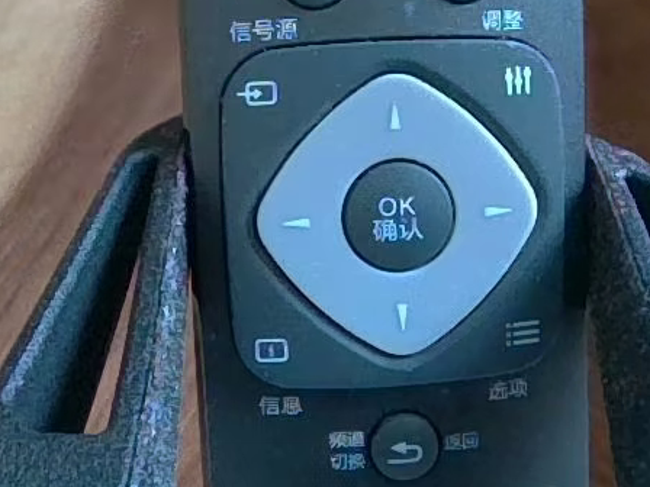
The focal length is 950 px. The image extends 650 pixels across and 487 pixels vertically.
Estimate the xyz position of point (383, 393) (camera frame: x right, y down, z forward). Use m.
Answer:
(0.007, 0.018, 0.118)

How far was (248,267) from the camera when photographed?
0.379ft

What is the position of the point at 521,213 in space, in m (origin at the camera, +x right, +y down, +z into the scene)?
(0.024, -0.004, 0.114)

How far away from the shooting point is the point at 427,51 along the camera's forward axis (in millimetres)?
115

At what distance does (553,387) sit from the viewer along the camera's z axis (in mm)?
118

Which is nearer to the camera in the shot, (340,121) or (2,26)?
(340,121)

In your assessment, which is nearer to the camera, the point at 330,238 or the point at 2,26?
the point at 330,238

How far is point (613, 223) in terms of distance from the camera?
0.353 ft

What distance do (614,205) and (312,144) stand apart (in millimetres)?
36

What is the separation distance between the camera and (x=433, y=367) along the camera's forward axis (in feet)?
0.382

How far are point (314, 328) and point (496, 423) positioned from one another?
0.026 meters

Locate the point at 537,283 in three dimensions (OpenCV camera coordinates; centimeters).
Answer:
(2.6, 0.5, 11.7)

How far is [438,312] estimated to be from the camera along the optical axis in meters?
0.115

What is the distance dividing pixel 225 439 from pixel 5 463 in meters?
0.041

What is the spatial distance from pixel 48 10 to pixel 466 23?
12.6cm

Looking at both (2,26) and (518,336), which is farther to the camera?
(2,26)

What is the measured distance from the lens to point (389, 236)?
11.4cm

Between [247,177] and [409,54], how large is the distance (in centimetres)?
2.5

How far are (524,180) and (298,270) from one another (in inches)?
1.15

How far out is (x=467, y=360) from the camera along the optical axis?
0.383 ft

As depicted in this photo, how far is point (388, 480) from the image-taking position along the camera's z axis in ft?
0.390
